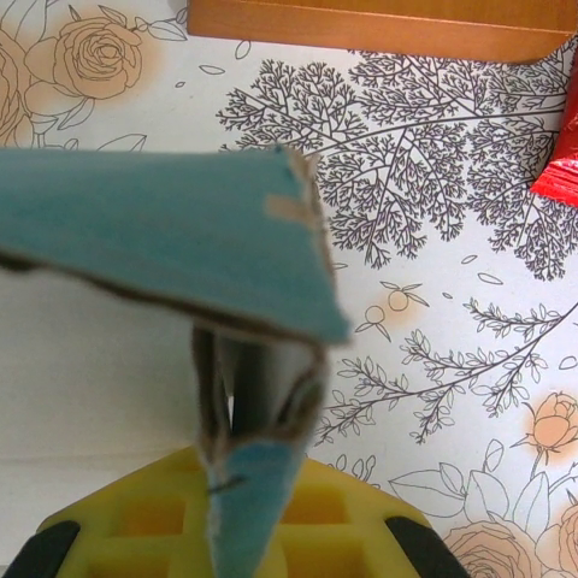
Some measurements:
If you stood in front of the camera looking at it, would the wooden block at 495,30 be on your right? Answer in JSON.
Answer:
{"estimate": "no"}
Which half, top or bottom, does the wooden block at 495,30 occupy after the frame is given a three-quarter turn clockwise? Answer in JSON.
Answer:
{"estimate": "top"}
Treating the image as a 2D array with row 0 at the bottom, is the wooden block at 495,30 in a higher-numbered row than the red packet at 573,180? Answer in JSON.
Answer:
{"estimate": "yes"}
